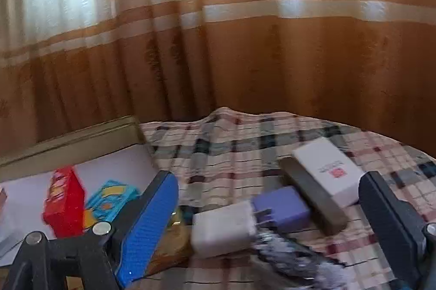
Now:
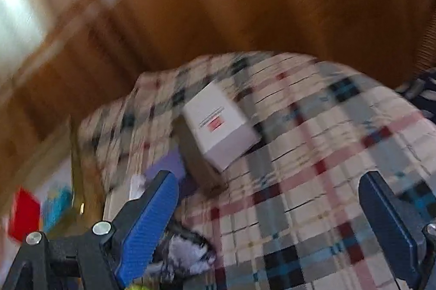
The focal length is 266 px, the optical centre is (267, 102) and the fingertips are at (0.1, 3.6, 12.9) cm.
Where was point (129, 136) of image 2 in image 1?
[203, 161]
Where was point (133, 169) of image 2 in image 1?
[216, 195]
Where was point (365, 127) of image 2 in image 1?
out of view
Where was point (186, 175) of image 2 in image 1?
[310, 211]
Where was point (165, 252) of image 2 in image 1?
[313, 275]
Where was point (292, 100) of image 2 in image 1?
[391, 169]
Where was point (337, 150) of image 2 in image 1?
[434, 209]
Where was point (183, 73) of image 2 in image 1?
[267, 120]
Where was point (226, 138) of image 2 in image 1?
[351, 186]
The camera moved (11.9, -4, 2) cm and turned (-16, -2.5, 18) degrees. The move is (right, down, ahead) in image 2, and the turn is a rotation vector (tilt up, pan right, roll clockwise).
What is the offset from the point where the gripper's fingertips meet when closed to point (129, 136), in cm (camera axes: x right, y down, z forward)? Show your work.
Same point in image 1: (203, 161)
Lens distortion: too large to triangulate
Depth by eye ~ 28.8 cm
Right of the camera ~ -16.6 cm
Down from the camera ~ 4.1 cm
From the fingertips = (right, down, depth) - fingertips = (-16.6, 4.1, 28.8) - (0.1, 3.6, 12.9) = (-16.7, 0.5, 15.9) cm
Is that point where the fingertips would close? no
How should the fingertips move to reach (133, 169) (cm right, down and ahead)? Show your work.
Same point in image 1: (216, 195)
Lens distortion: too large to triangulate
Depth by eye ~ 24.3 cm
Right of the camera ~ -13.8 cm
Down from the camera ~ 6.9 cm
From the fingertips = (right, down, depth) - fingertips = (-13.8, 6.9, 24.3) - (0.1, 3.6, 12.9) = (-13.9, 3.3, 11.4) cm
Is that point where the fingertips would close? no
